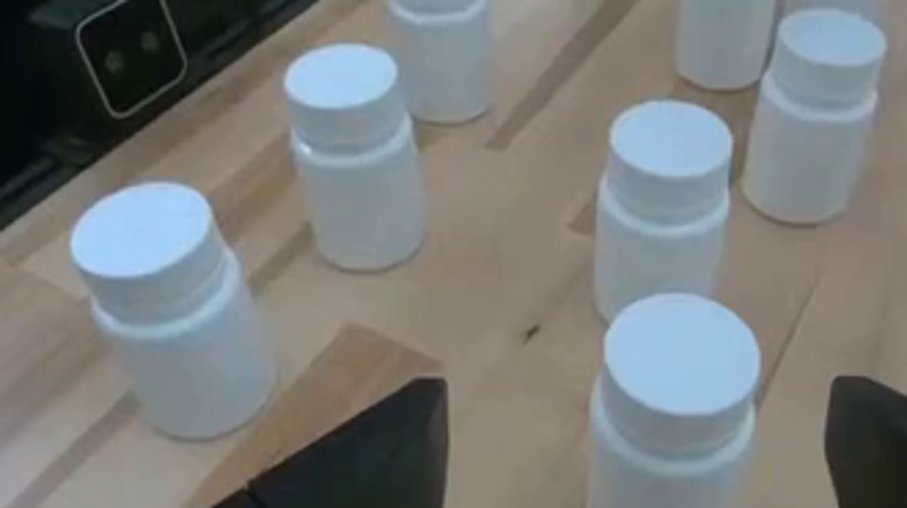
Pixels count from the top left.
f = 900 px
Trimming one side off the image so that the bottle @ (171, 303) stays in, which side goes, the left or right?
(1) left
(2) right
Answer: 2
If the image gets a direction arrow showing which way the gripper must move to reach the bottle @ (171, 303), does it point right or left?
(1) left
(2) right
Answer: 1
